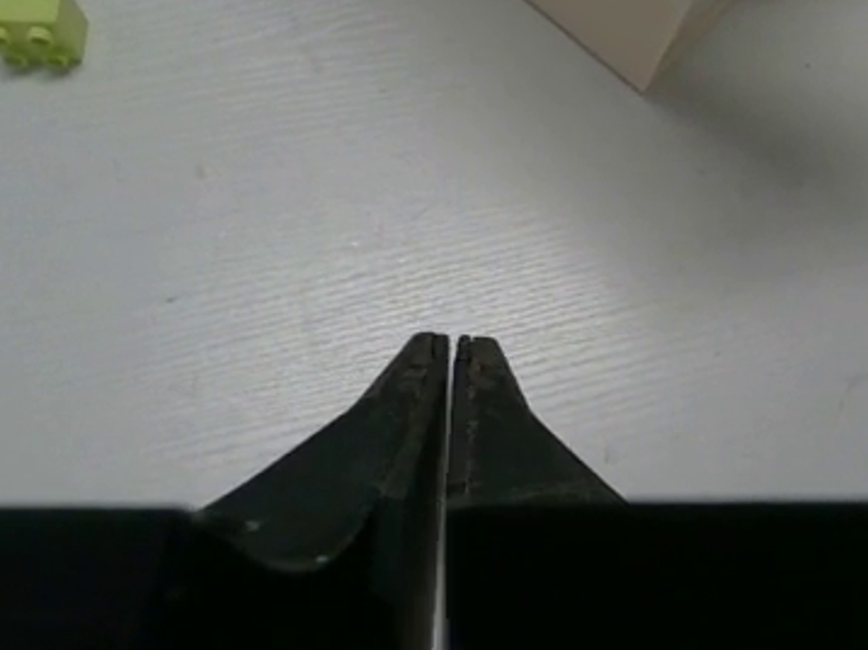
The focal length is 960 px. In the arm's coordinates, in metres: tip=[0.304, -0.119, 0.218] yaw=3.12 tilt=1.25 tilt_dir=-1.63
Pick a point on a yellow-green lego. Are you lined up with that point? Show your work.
Yellow-green lego: pixel (25, 23)
Spot straight below the gripper: (410, 497)
Gap right in the image ≈ -0.150 m
Gap up in the image ≈ 0.165 m
Image right, in the arm's axes = (cos(yaw), sin(yaw)) = (cos(3.12), sin(3.12)) = (-1.000, 0.022)
Image up, in the arm's axes = (-sin(yaw), cos(yaw)) = (-0.022, -1.000)
Move = gap right * image right + gap up * image up = -0.150 * (-1.000, 0.022) + 0.165 * (-0.022, -1.000) = (0.146, -0.168) m
Target = tip + move = (0.304, -0.119) + (0.146, -0.168) = (0.450, -0.287) m
Length of the move = sqrt(0.146^2 + (-0.168)^2) = 0.223 m
Lined up (within 0.02 m)? 0.223 >= 0.02, so no
